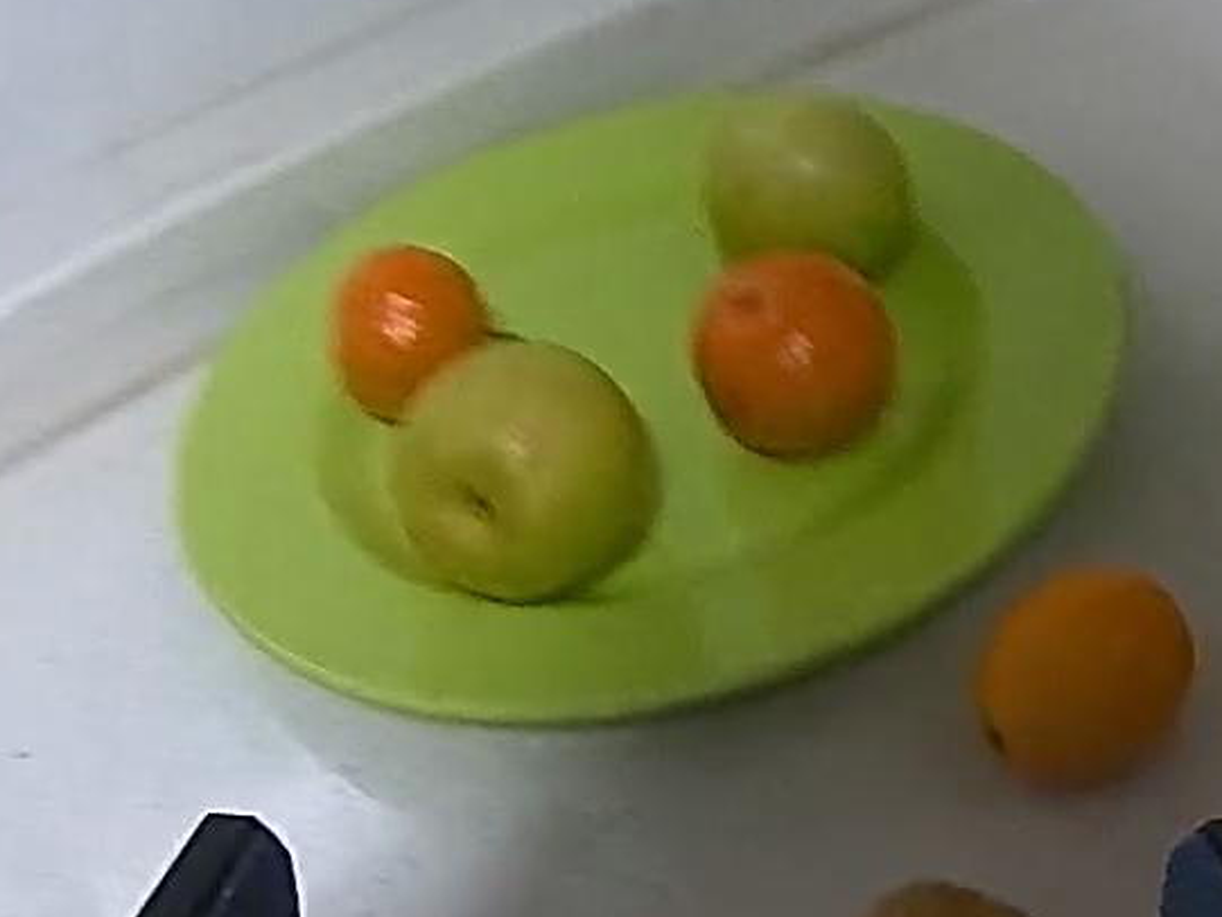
The real width of the large green apple seen at (x=520, y=459) is roughly 49 millimetres.
Along the camera's viewing axis, the lime-green plate seen at (x=771, y=572) is 257 millimetres out.
